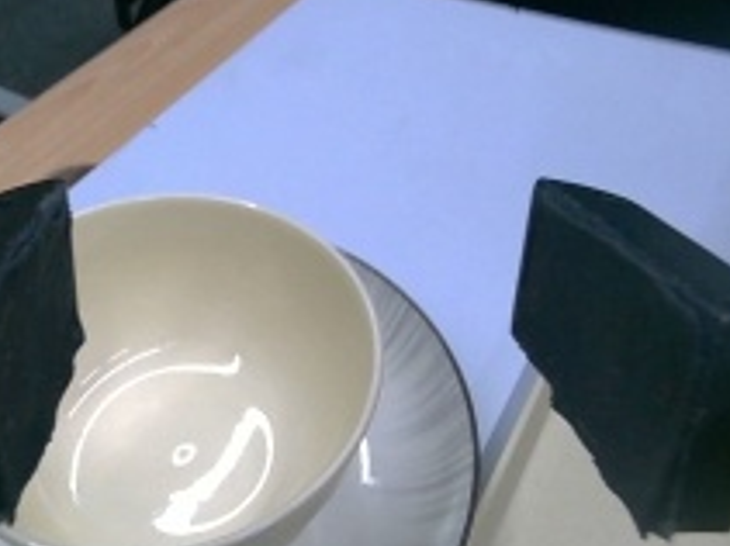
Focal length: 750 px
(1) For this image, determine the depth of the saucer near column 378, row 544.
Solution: Around 22.7 cm.
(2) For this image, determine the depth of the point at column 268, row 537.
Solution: Around 17.2 cm.
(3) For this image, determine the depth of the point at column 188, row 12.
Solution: Around 50.8 cm.
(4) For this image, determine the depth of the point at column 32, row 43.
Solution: Around 168.4 cm.
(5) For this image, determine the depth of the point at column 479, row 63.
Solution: Around 43.4 cm.
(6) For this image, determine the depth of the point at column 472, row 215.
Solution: Around 34.6 cm.
